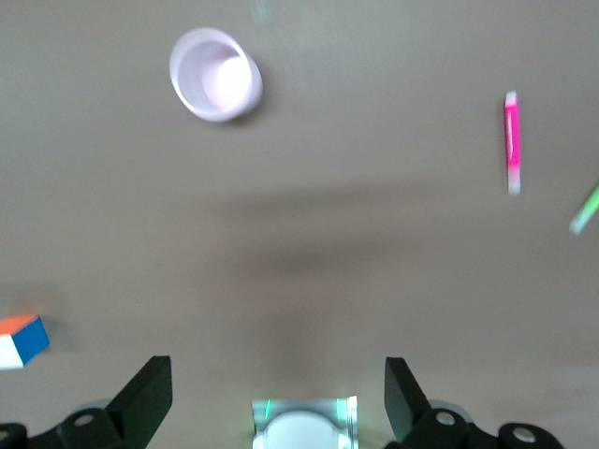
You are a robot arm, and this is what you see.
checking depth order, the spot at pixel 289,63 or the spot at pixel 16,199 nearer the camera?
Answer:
The spot at pixel 289,63
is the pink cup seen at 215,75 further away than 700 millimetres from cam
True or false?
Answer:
False
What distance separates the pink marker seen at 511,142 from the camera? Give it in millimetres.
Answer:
Approximately 501 millimetres
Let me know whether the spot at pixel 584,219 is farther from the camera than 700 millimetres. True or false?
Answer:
False
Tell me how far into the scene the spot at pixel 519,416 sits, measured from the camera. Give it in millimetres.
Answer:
Approximately 665 millimetres
